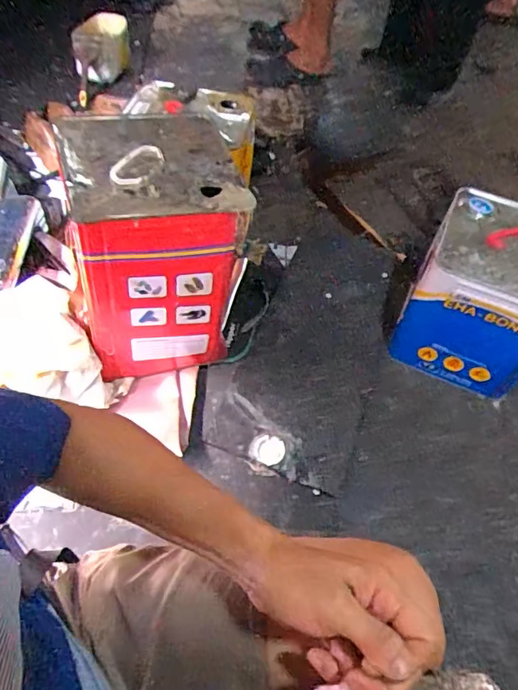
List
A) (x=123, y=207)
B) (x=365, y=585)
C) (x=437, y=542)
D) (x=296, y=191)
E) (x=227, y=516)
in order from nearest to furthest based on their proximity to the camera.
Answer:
(x=365, y=585)
(x=227, y=516)
(x=123, y=207)
(x=437, y=542)
(x=296, y=191)

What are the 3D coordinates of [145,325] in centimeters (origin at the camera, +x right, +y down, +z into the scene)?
(-17.2, -2.9, 73.5)

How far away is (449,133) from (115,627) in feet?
4.841

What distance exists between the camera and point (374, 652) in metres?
0.288

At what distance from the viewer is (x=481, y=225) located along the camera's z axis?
2.715 ft

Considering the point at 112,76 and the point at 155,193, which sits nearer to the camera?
the point at 155,193

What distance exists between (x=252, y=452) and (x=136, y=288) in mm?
330

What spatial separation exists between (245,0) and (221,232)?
2.141m

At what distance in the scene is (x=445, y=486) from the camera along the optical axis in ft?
2.720

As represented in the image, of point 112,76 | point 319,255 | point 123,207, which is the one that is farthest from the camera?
point 112,76

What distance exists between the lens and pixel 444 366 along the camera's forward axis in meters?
0.907

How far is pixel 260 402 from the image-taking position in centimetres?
88.1

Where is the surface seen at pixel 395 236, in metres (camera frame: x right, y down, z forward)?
(0.331, -0.263, 1.177)

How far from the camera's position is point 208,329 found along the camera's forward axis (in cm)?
77.5

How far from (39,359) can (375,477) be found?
0.573 metres

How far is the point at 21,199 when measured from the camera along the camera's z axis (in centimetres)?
96.1

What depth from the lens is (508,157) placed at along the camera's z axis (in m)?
1.352

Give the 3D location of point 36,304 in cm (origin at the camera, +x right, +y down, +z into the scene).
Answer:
(-34.2, -6.2, 74.8)

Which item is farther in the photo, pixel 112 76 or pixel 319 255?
pixel 112 76

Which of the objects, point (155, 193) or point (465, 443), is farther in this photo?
point (465, 443)

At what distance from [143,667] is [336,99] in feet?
5.225

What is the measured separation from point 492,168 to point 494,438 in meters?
0.872

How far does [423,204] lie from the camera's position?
4.493 feet
